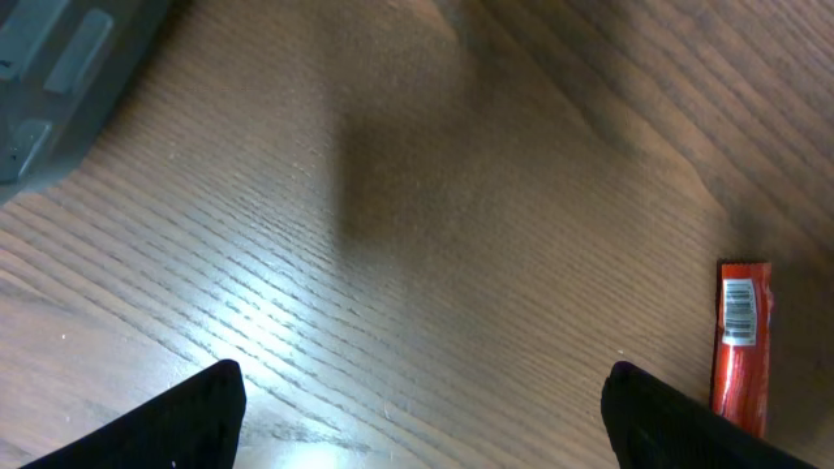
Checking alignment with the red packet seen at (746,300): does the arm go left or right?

right

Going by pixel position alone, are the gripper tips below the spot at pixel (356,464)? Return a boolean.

false

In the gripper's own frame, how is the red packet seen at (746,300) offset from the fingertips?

right: 167 mm / down: 52 mm / forward: 107 mm

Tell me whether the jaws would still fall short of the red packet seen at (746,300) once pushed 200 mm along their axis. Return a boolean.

false

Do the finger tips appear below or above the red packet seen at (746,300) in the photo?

below

